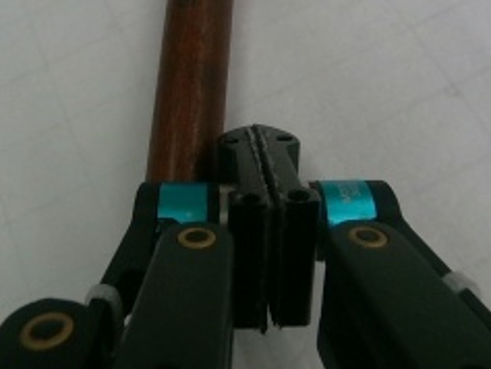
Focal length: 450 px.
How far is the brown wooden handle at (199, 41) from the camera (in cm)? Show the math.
Real size ≈ 1.4 cm
Opposite edges: (164, 37), (228, 45)
Size in the image = sqrt((228 - 164)^2 + (45 - 37)^2) = 64 px
Depth = focal length * real size / size in the image = 450 * 1.4 / 64 = 9.8 cm
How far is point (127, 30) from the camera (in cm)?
13.1
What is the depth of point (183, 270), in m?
0.062
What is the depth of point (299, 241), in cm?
7.4
